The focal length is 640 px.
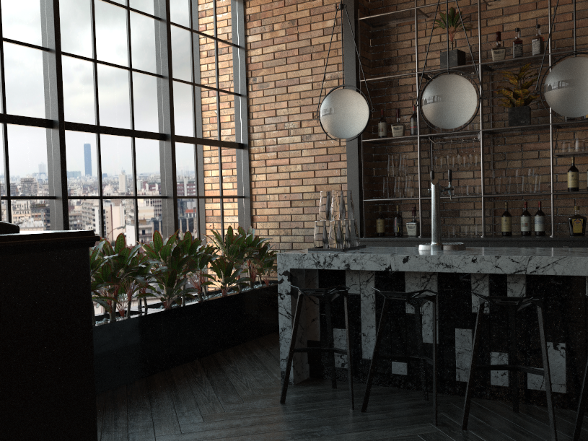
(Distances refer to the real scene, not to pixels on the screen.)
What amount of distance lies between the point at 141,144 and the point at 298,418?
2.87 metres

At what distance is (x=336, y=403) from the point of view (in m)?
3.92

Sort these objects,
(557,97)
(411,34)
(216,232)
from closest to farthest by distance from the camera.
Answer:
(557,97) < (216,232) < (411,34)

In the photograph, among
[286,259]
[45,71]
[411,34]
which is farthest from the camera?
[411,34]

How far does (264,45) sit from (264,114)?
0.70 meters

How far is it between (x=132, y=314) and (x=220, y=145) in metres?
2.21

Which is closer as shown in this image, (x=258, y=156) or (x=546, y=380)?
(x=546, y=380)

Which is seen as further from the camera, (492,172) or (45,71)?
(492,172)

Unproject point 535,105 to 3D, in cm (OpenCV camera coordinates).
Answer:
(213, -102, 572)

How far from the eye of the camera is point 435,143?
19.2ft

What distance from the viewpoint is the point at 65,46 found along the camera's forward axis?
4.78m

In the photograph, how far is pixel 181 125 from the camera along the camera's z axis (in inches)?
234

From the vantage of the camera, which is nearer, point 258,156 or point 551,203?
point 551,203

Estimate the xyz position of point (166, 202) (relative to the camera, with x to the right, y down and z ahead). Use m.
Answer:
(-1.15, -0.16, 5.73)

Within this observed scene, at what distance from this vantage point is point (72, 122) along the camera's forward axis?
15.8ft

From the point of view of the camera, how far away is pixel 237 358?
5.16 metres

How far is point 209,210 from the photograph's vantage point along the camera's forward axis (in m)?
6.28

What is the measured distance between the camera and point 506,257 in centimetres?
361

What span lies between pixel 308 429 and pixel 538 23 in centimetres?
417

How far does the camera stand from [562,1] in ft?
18.3

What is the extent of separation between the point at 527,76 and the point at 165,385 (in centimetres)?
405

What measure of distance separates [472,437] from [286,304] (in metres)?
1.53

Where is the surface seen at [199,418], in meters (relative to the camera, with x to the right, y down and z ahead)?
(-0.55, 1.15, 3.69)
